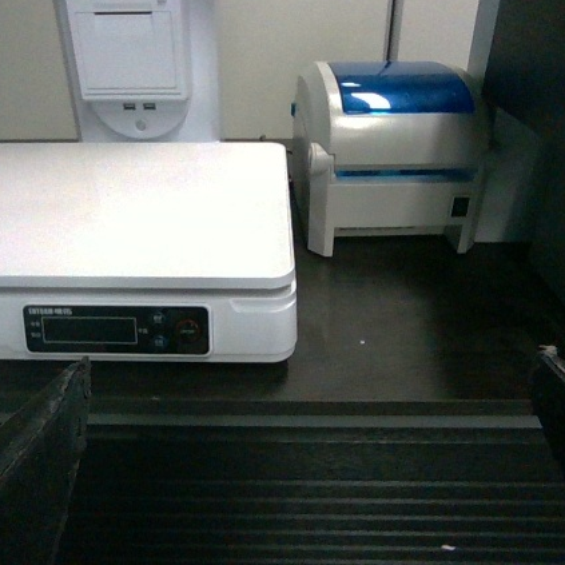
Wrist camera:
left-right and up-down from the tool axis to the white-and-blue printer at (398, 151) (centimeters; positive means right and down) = [11.8, 9.7]
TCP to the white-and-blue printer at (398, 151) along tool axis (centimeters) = 40.9
